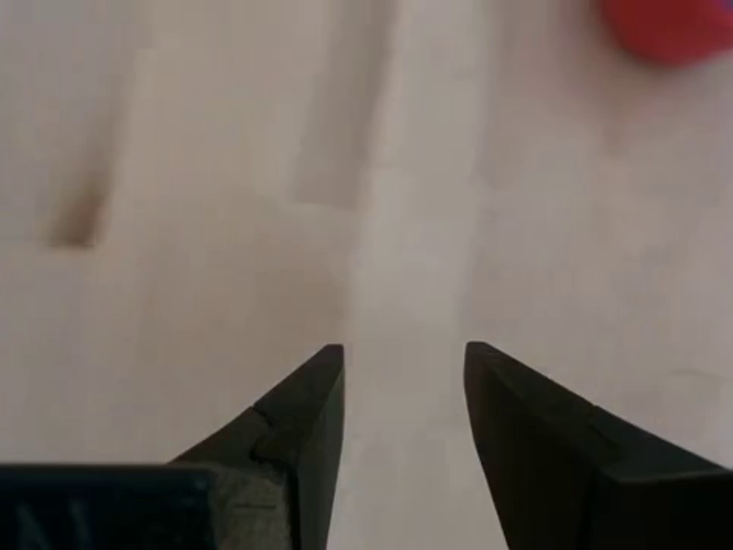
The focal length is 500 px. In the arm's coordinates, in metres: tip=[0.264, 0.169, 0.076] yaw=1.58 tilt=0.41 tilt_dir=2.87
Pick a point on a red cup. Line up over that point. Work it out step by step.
Red cup: at (674, 31)
Spot straight below the gripper: (357, 332)
Offset right in the image ≈ 0.113 m
Offset up in the image ≈ 0.110 m
Image right, in the arm's axes = (cos(yaw), sin(yaw)) = (cos(1.58), sin(1.58)) = (-0.009, 1.000)
Image up, in the arm's axes = (-sin(yaw), cos(yaw)) = (-1.000, -0.009)
Move = offset right × image right + offset up × image up = 0.113 × (-0.009, 1.000) + 0.110 × (-1.000, -0.009) = (-0.111, 0.112) m
New position = tip + move = (0.264, 0.169) + (-0.111, 0.112) = (0.153, 0.281) m
Length of the move = √((-0.111)² + 0.112²) = 0.158 m
Lined up already (within 0.02 m)? 0.158 ≥ 0.02, so no
